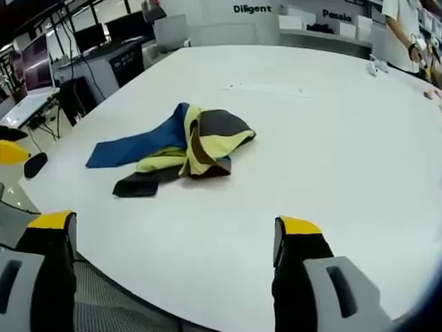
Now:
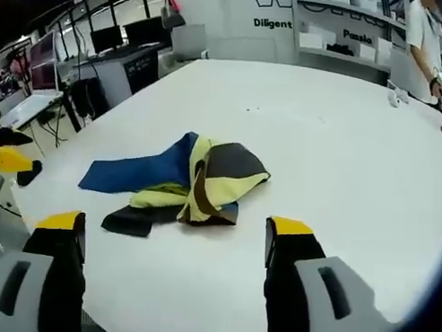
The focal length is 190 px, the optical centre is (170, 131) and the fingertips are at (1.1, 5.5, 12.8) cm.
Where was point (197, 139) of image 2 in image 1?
[188, 108]
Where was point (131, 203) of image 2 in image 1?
[137, 169]
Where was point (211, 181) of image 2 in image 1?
[204, 139]
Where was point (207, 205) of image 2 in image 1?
[205, 156]
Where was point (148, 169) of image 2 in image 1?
[147, 140]
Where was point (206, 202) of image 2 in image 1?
[204, 154]
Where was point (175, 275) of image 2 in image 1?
[183, 224]
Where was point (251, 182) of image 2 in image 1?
[238, 138]
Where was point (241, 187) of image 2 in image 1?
[231, 143]
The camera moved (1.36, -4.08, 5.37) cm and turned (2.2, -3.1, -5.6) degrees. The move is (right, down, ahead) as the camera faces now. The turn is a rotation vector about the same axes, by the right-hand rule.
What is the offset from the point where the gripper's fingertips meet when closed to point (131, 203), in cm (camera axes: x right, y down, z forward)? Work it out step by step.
In image 1: (137, 169)
Lens distortion: too large to triangulate
Depth ≈ 29.5 cm
Right of the camera ≈ -6.5 cm
Down from the camera ≈ 12.0 cm
Offset = (right, down, depth) − fingertips = (-6.5, 12.0, 29.5) − (1.1, 5.5, 12.8) = (-7.6, 6.5, 16.7) cm
Is that point where the fingertips would close? no
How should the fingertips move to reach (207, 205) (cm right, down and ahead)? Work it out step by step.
In image 1: (205, 156)
Lens distortion: too large to triangulate
Depth ≈ 22.4 cm
Right of the camera ≈ 4.7 cm
Down from the camera ≈ 9.3 cm
Offset = (right, down, depth) − fingertips = (4.7, 9.3, 22.4) − (1.1, 5.5, 12.8) = (3.6, 3.8, 9.6) cm
Is that point where the fingertips would close? no
